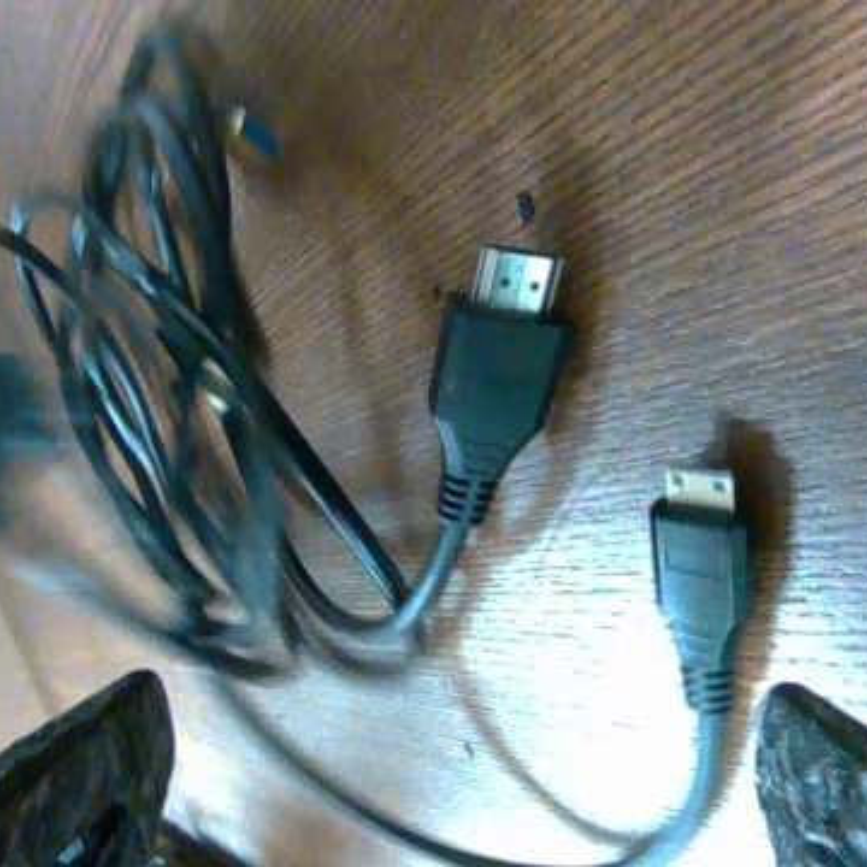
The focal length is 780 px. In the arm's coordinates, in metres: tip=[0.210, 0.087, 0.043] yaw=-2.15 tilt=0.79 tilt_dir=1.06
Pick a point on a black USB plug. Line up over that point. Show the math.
Black USB plug: at (506, 338)
Where the gripper would land: (687, 550)
Gap right in the picture ≈ -0.036 m
Gap up in the picture ≈ 0.027 m
Picture right, in the arm's axes = (cos(yaw), sin(yaw)) = (cos(-2.15), sin(-2.15)) = (-0.547, -0.837)
Picture up, in the arm's axes = (-sin(yaw), cos(yaw)) = (0.837, -0.547)
Move = gap right · picture right + gap up · picture up = -0.036 · (-0.547, -0.837) + 0.027 · (0.837, -0.547) = (0.042, 0.015) m
Goal = tip + move = (0.210, 0.087) + (0.042, 0.015) = (0.252, 0.102) m
Length of the move = √(0.042² + 0.015²) = 0.045 m
Lined up before moving (within 0.02 m)? 0.045 ≥ 0.02, so no
